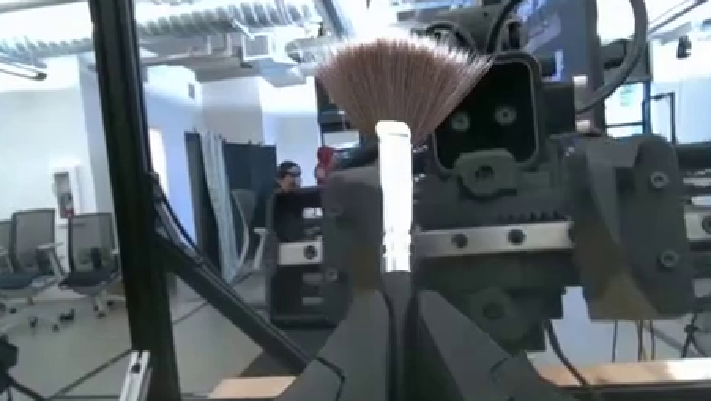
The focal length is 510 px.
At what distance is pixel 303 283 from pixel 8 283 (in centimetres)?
489.3

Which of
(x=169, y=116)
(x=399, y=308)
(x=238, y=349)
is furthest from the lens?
(x=169, y=116)

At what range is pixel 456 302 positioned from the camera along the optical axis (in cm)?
19.1

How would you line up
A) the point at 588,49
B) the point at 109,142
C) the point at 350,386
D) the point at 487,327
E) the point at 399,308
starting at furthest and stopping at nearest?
1. the point at 588,49
2. the point at 109,142
3. the point at 487,327
4. the point at 399,308
5. the point at 350,386

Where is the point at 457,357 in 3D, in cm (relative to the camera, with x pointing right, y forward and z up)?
(1.5, 7.4, -2.3)

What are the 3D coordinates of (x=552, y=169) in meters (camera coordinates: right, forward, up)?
(0.078, 0.205, 0.012)

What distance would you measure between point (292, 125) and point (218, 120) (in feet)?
2.457

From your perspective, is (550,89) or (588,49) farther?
(588,49)

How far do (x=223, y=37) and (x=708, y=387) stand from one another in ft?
16.885

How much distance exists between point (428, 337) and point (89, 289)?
4.944 m

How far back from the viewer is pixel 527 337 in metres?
0.189

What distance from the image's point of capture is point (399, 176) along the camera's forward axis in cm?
11.8

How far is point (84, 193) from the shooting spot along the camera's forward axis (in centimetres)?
477.3

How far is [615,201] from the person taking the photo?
16.4 cm

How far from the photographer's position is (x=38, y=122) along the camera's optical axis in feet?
15.483

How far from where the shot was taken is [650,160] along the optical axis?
16.4 centimetres

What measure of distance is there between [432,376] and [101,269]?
4961 millimetres

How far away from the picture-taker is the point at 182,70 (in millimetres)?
5139

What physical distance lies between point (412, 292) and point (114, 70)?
0.508 m

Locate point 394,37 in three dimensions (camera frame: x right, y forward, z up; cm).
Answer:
(0.9, 12.5, 3.9)

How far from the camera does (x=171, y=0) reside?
424.9 cm

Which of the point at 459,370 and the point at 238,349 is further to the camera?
the point at 238,349

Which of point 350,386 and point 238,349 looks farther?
point 238,349
